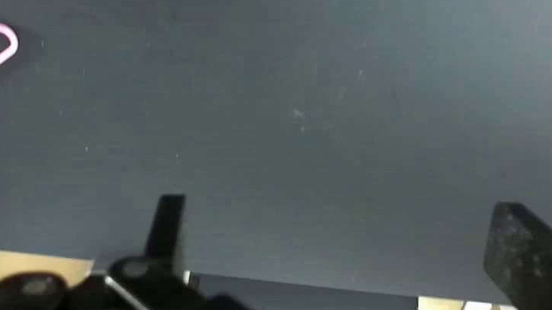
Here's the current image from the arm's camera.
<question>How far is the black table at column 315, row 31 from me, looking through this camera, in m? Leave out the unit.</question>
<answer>0.65</answer>
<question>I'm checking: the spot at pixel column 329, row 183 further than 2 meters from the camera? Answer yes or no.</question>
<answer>No.</answer>
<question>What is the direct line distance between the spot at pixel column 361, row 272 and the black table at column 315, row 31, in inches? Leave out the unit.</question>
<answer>15</answer>
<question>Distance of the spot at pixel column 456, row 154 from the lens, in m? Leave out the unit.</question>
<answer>0.73</answer>
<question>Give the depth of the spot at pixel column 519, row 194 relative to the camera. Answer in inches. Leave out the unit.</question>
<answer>30</answer>
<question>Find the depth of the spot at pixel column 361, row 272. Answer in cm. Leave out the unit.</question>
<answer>85</answer>
